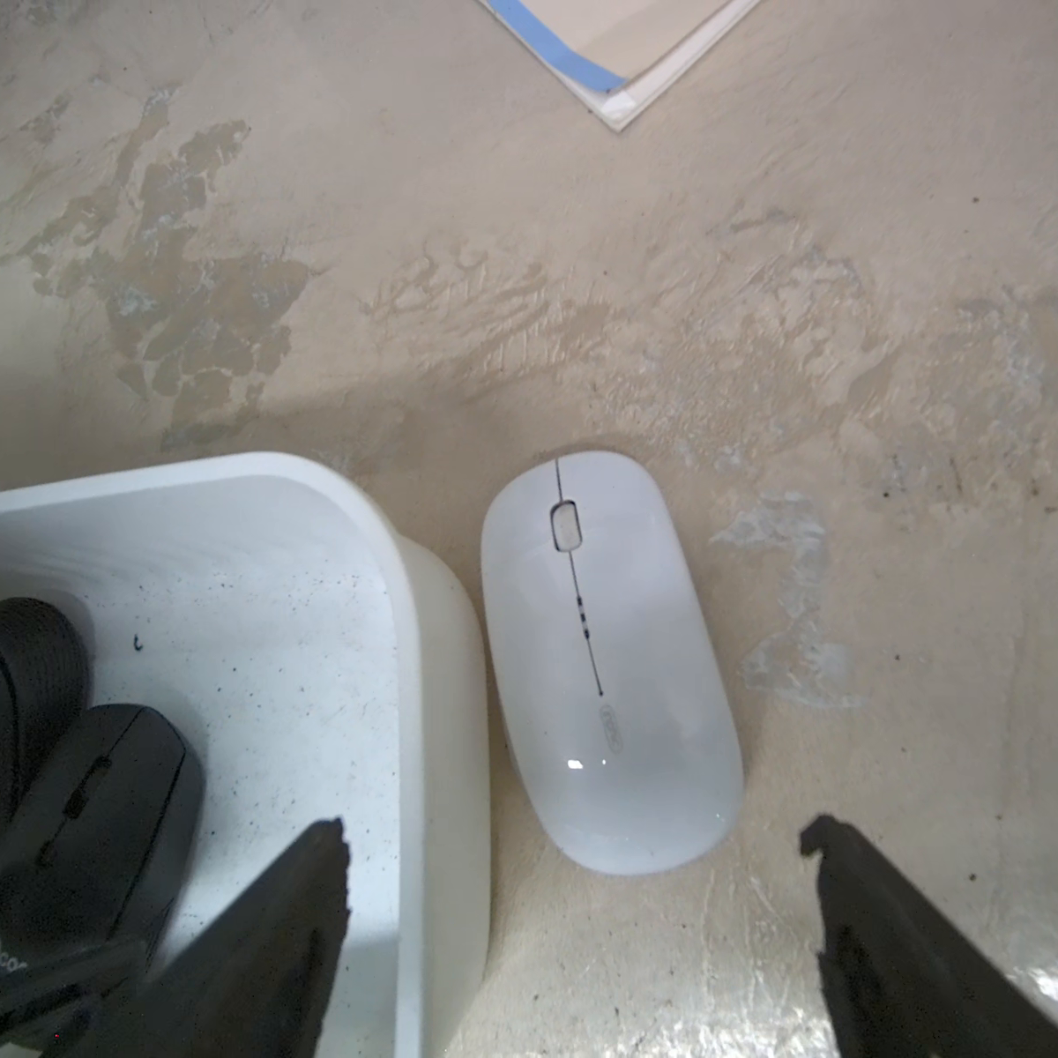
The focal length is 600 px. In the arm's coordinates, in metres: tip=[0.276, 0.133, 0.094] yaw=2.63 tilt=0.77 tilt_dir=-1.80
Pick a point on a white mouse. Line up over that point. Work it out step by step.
White mouse: pixel (616, 711)
Spot straight below the gripper: (640, 807)
Gap right in the picture ≈ -0.005 m
Gap up in the picture ≈ 0.020 m
Picture right, in the arm's axes = (cos(yaw), sin(yaw)) = (cos(2.63), sin(2.63)) = (-0.872, 0.490)
Picture up, in the arm's axes = (-sin(yaw), cos(yaw)) = (-0.490, -0.872)
Move = gap right · picture right + gap up · picture up = -0.005 · (-0.872, 0.490) + 0.020 · (-0.490, -0.872) = (-0.005, -0.020) m
Goal = tip + move = (0.276, 0.133) + (-0.005, -0.020) = (0.271, 0.113) m
Distance to move = √((-0.005)² + (-0.020)²) = 0.021 m
Already lined up (within 0.02 m)? 0.021 ≥ 0.02, so no
